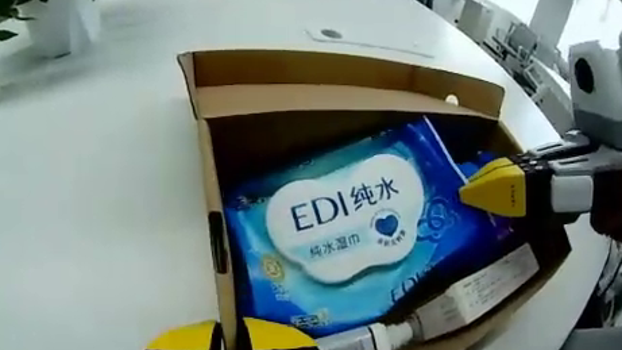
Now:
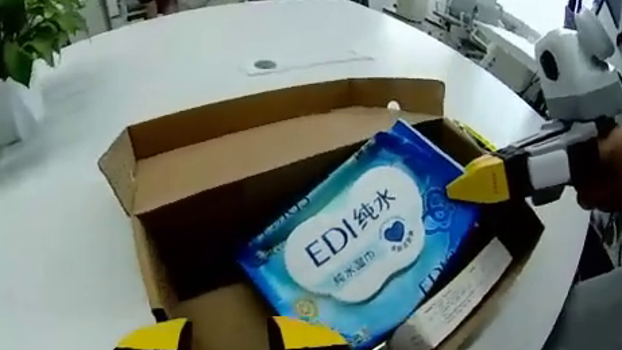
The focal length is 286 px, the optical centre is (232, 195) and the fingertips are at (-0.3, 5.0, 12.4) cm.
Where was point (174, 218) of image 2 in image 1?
[226, 133]
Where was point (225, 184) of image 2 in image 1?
[288, 111]
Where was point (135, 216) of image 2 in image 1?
[203, 119]
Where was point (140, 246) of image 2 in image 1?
[205, 146]
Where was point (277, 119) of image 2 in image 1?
[335, 82]
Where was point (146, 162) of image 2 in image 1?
[204, 89]
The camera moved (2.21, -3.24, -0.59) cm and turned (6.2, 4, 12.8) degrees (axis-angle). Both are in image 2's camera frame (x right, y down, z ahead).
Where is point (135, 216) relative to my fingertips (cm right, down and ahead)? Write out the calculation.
In image 1: (203, 119)
Lens distortion: small
With the camera's turn undone = (203, 119) rotated by (-6.2, -4, -12.8) degrees = (171, 161)
Disparity in y = 161 - 216 = -55 px
Pixels from centre = 161 - 195 = -34 px
Depth = (focal length * move down - pixels from centre * move ahead) / disparity = (286 * (-3.24) - (-34) * (-0.59)) / (-55) = (-926.64 - 20.06) / (-55) = -946.7 / (-55) = 17.2 cm
Right of the camera ≈ -6.1 cm
Down from the camera ≈ 1.3 cm
From the fingertips = (right, down, depth) - fingertips = (-6.1, 1.3, 17.2) - (-0.3, 5.0, 12.4) = (-5.8, -3.7, 4.8) cm
Is that point where the fingertips would close? no
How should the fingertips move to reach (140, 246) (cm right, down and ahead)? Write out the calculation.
In image 1: (205, 146)
Lens distortion: small
With the camera's turn undone = (205, 146) rotated by (-6.2, -4, -12.8) degrees = (178, 186)
Disparity in y = 186 - 246 = -60 px
Pixels from centre = 186 - 195 = -9 px
Depth = (focal length * move down - pixels from centre * move ahead) / disparity = (286 * (-3.24) - (-9) * (-0.59)) / (-60) = (-926.64 - 5.31) / (-60) = -931.95 / (-60) = 15.5 cm
Right of the camera ≈ -5.2 cm
Down from the camera ≈ 2.9 cm
From the fingertips = (right, down, depth) - fingertips = (-5.2, 2.9, 15.5) - (-0.3, 5.0, 12.4) = (-4.9, -2.1, 3.1) cm
Is that point where the fingertips would close? no
